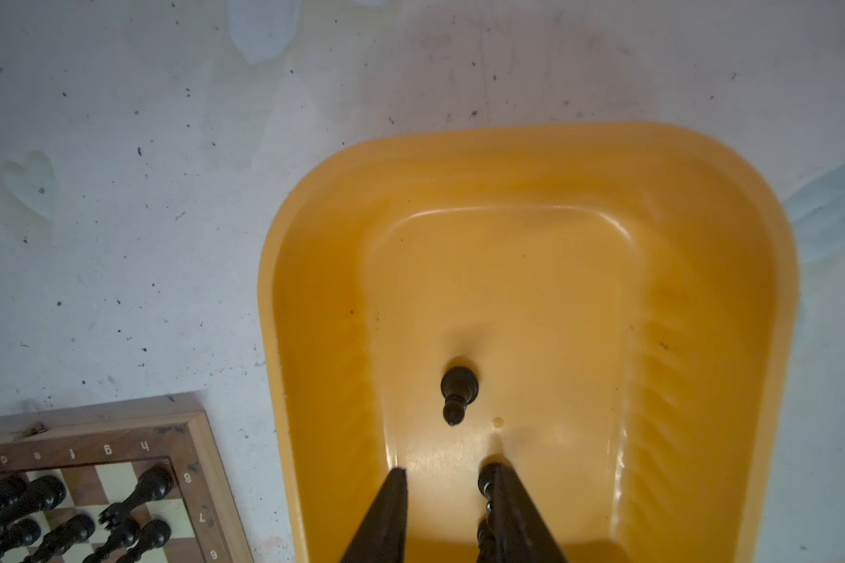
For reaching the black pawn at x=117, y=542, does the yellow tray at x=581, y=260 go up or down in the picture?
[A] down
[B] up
[A]
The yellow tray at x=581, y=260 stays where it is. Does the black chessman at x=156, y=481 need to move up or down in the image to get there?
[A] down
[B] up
[B]
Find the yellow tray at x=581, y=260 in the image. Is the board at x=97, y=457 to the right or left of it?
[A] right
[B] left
[B]
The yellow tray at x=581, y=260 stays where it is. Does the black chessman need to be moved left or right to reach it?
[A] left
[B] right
[B]
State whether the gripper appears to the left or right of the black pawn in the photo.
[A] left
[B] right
[B]
